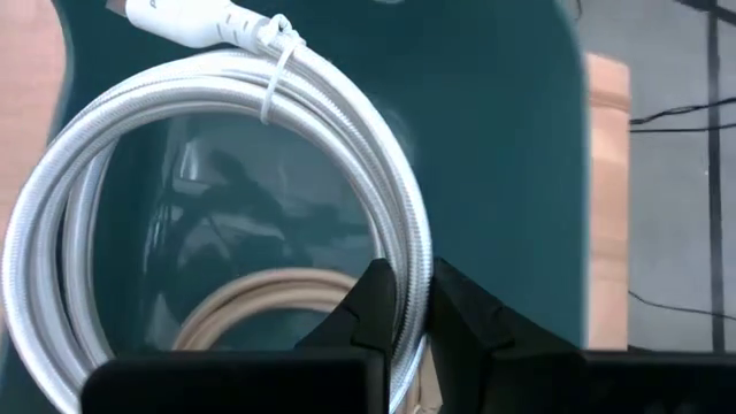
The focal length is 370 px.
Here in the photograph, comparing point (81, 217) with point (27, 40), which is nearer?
point (81, 217)

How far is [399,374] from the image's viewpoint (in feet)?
0.30

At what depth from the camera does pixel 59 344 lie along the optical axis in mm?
122

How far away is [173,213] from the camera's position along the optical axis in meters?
0.20

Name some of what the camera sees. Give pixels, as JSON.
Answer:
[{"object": "braided white USB cable coil", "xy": [230, 137]}, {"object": "beige coil", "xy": [265, 305]}]

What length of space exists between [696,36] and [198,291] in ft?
6.29

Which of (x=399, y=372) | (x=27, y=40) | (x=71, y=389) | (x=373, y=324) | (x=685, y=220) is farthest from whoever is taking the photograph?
(x=685, y=220)

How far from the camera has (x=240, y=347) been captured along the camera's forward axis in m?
0.20

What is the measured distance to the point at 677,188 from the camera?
1.30 metres

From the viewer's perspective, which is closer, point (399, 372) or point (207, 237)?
point (399, 372)

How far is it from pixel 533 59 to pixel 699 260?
1.57 m

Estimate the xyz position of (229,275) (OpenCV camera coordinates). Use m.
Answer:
(-0.077, 0.036, 0.205)

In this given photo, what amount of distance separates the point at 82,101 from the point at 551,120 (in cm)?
18.8

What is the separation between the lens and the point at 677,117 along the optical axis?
52.29 inches

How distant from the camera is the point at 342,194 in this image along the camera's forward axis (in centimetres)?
22.8

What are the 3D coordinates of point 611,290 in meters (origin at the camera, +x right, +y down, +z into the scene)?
(0.188, 0.063, 0.287)

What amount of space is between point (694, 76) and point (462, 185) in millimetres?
1719

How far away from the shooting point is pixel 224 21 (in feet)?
0.32
